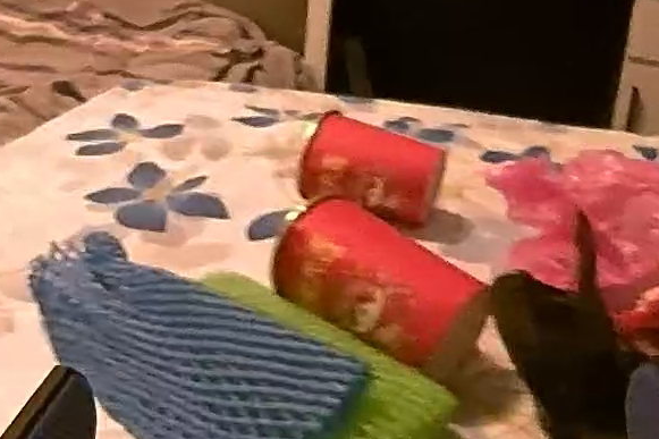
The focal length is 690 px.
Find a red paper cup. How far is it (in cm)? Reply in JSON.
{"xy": [341, 263], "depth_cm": 29.4}
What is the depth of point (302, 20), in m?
1.74
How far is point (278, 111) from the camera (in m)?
0.68
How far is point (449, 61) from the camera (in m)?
1.76
